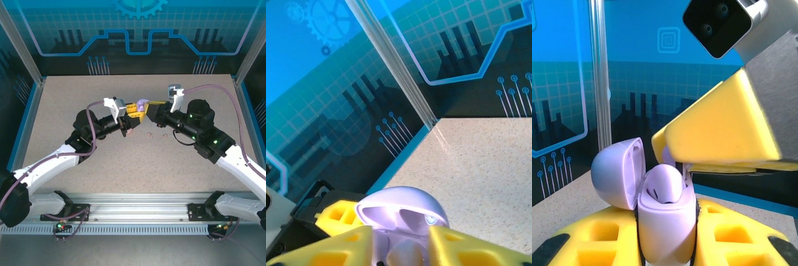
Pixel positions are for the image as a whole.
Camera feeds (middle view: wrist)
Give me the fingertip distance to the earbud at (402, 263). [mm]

About 12 mm.

